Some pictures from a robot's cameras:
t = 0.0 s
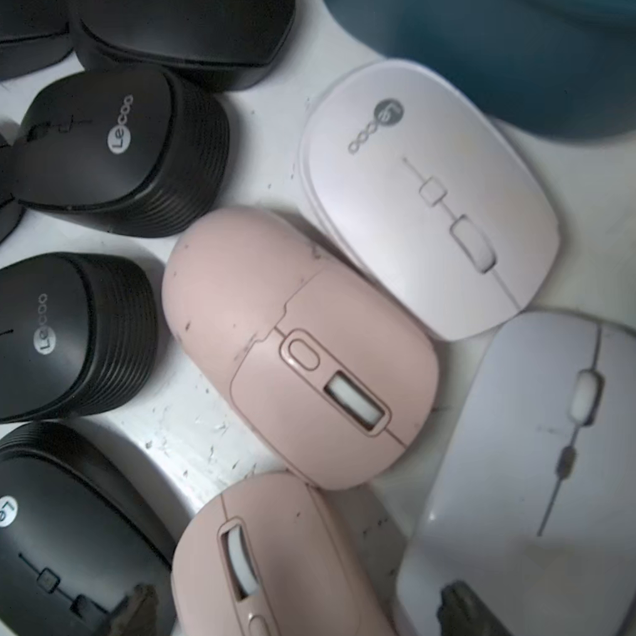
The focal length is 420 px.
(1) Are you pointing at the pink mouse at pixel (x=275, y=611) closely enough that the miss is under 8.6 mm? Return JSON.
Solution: {"result": false}
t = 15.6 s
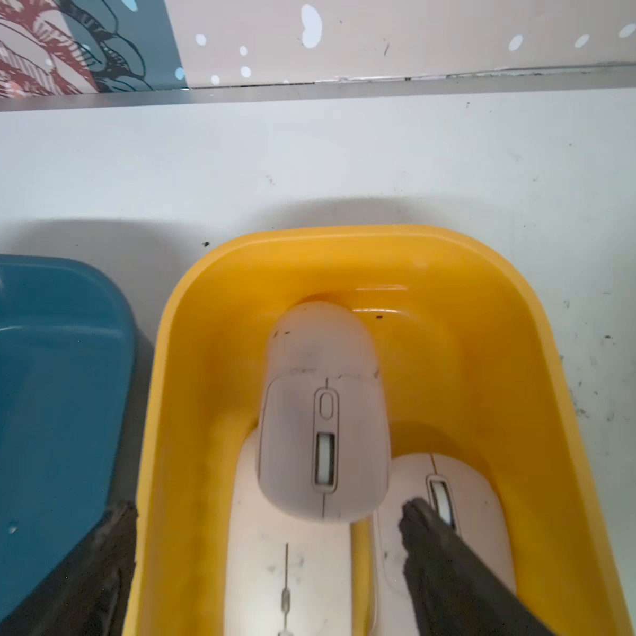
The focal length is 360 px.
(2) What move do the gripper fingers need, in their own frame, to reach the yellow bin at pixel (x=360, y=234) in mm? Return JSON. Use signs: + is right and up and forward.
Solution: {"right_mm": 41, "up_mm": 44, "forward_mm": 104}
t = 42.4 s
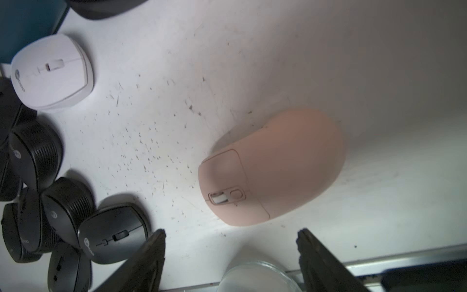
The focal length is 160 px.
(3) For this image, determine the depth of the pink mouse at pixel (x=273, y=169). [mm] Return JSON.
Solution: {"result_mm": 102}
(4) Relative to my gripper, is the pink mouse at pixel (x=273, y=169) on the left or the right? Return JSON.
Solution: {"result": "right"}
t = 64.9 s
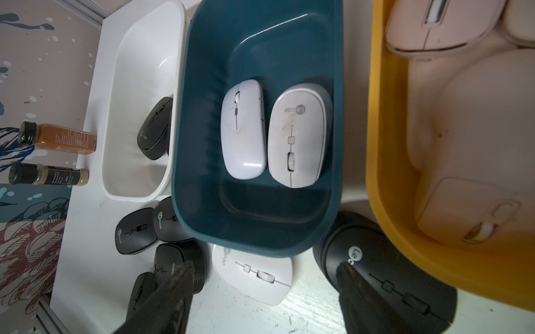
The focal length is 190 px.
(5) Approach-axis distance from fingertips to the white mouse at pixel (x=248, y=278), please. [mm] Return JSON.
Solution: {"result_mm": 55}
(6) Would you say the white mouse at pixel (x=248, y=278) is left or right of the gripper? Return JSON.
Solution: {"result": "left"}
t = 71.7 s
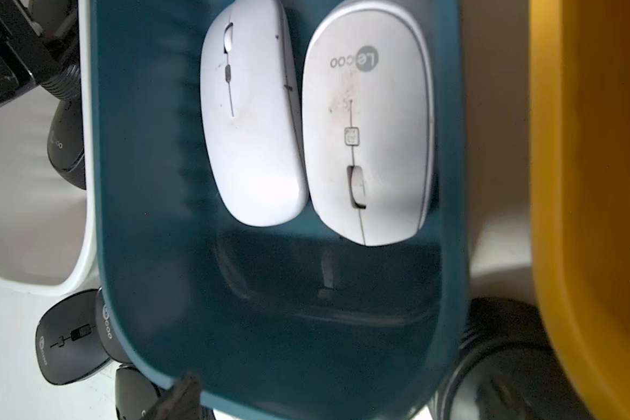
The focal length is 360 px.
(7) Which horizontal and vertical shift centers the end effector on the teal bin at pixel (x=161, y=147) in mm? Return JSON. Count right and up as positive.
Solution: {"right_mm": -94, "up_mm": 20}
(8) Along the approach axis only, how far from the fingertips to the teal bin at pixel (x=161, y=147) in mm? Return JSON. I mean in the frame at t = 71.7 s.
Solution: {"result_mm": 114}
